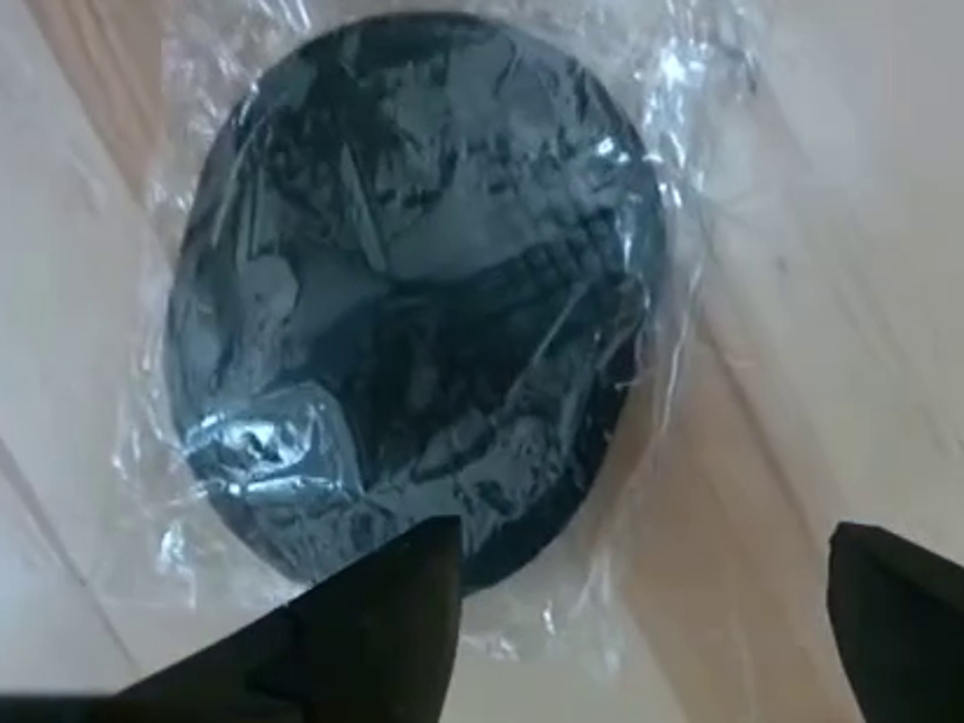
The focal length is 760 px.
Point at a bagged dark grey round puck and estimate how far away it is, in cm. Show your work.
Position in the image: (424, 251)
Edges: (182, 240), (634, 370)
Span in pixels = √((634 - 182)² + (370 - 240)²) = 470 px
Actual span ≈ 8.0 cm
Depth = focal length · actual span / span in pixels = 760 · 8.0 / 470 = 12.9 cm
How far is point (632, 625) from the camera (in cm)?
13.6
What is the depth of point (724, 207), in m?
0.127
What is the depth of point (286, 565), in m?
0.132
